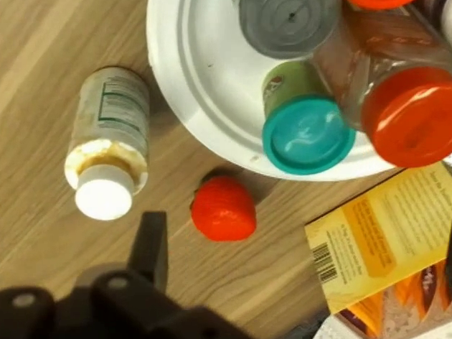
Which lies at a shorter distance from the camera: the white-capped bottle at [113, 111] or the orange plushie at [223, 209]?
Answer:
The white-capped bottle
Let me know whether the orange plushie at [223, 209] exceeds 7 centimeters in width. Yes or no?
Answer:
No
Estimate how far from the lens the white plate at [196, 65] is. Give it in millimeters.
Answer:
302 millimeters
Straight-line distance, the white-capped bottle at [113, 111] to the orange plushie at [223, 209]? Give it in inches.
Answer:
4.2 inches
